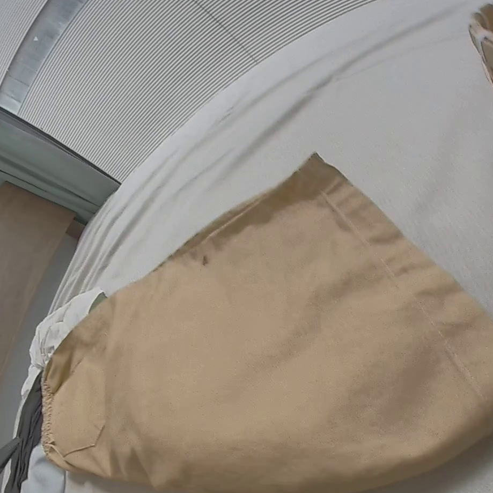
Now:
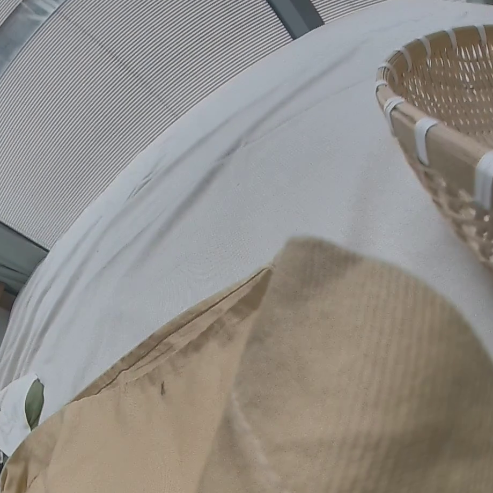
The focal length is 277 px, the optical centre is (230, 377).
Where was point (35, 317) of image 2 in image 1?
[105, 241]
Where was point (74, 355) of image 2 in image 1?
[142, 269]
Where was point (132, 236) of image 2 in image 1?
[213, 161]
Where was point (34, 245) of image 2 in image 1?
[107, 177]
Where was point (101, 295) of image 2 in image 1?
[175, 214]
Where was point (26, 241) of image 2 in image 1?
[99, 172]
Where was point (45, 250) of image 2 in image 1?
[118, 182]
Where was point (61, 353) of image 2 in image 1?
[129, 269]
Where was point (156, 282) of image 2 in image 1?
[236, 199]
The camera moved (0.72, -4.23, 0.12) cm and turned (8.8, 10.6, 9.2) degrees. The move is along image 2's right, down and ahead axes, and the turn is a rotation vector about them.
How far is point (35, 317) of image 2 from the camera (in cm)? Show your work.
Match in image 1: (105, 241)
Lens distortion: too large to triangulate
Estimated depth ≈ 64.4 cm
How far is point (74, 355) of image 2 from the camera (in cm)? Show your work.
Match in image 1: (142, 269)
Lens distortion: too large to triangulate
Estimated depth ≈ 37.7 cm
